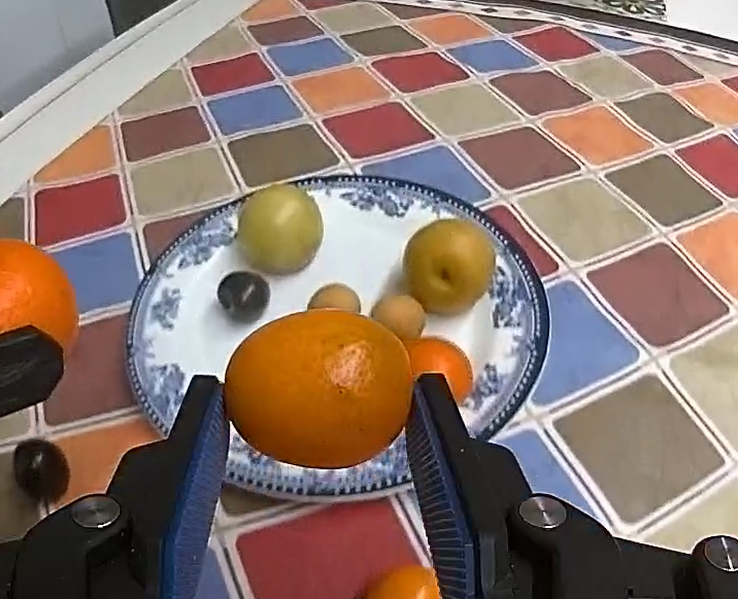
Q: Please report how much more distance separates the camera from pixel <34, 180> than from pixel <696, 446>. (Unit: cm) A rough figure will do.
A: 16
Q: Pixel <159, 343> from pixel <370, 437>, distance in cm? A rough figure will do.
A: 23
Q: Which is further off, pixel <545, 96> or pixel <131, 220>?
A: pixel <545, 96>
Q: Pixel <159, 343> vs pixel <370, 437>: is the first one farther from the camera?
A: Yes.
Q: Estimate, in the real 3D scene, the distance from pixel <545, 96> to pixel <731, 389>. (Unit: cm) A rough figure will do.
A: 30
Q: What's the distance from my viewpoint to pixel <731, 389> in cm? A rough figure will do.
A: 29
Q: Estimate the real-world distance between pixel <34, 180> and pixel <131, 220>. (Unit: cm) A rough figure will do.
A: 11
